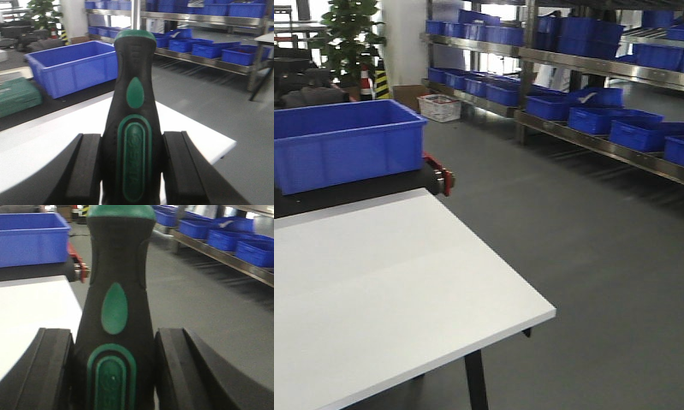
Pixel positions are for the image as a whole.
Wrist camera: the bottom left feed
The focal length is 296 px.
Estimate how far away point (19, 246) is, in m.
1.295
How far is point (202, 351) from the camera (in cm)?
9.3
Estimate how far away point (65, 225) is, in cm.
138.5
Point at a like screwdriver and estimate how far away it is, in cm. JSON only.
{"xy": [117, 269], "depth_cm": 10.5}
